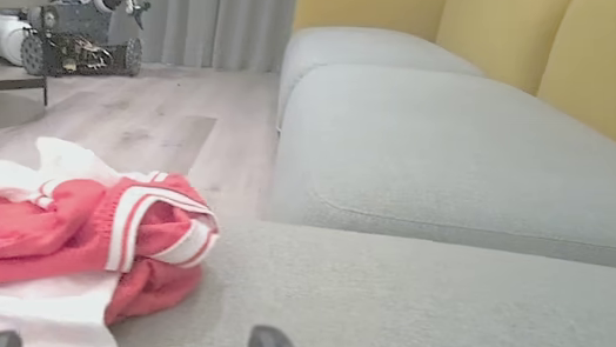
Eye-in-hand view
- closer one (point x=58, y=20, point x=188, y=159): point x=188, y=159
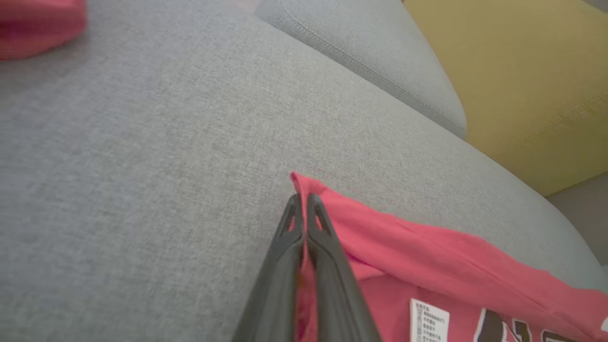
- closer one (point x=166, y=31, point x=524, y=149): point x=166, y=31
